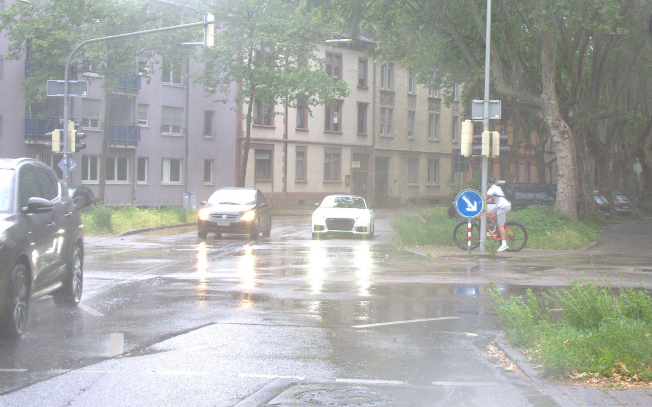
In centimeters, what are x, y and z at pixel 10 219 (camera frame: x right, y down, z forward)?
(-283, 15, 1097)

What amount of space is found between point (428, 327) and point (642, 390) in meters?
18.5

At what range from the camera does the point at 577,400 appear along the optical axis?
8.65 meters

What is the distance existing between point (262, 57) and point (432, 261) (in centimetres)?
4047

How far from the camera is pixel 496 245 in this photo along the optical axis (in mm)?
27053

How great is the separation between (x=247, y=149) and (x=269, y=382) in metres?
64.2

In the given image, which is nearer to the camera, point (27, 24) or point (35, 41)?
point (27, 24)

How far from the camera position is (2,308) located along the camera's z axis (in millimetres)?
11139

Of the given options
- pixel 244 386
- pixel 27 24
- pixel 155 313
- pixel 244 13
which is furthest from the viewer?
pixel 244 13

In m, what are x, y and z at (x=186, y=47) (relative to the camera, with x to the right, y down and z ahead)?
(-6.31, -7.01, 55.45)

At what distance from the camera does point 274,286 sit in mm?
16191

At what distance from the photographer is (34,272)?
11151mm

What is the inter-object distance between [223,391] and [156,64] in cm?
5143

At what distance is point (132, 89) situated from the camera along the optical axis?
53189 mm

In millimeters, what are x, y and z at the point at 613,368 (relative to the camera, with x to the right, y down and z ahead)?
(2234, 1276, 9533)

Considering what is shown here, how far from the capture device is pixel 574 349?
33.1 ft

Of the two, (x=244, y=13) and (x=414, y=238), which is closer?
(x=414, y=238)

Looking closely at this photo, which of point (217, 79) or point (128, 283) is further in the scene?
point (217, 79)

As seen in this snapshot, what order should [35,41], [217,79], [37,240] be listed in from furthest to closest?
[217,79], [35,41], [37,240]

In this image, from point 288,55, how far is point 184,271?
45029mm

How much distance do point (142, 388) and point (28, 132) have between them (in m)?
51.1

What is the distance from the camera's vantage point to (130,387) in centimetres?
855

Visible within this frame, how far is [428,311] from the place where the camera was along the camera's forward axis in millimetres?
27563
